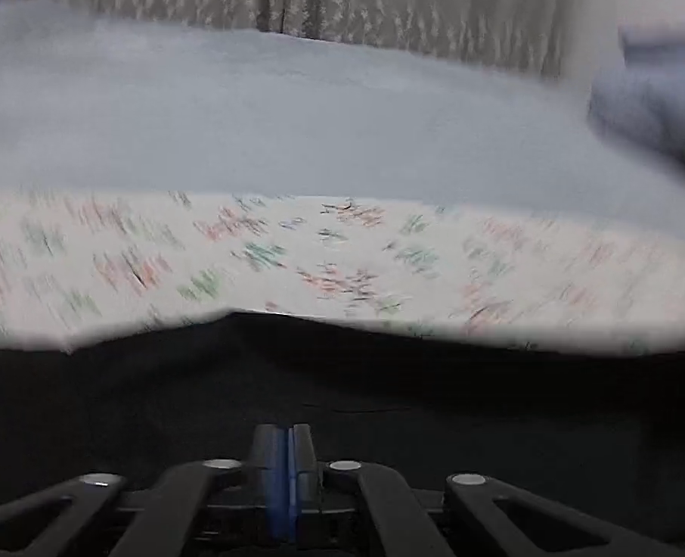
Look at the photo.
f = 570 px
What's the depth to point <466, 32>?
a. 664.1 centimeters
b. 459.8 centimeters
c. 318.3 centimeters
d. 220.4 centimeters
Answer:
d
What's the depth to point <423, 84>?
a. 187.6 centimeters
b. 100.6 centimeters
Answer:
b
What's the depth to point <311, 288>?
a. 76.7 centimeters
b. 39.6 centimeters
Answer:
b
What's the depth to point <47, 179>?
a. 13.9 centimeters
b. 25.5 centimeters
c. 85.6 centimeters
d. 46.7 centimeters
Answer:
d
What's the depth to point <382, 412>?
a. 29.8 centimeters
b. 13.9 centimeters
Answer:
a
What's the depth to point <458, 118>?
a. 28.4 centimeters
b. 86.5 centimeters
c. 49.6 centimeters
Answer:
b
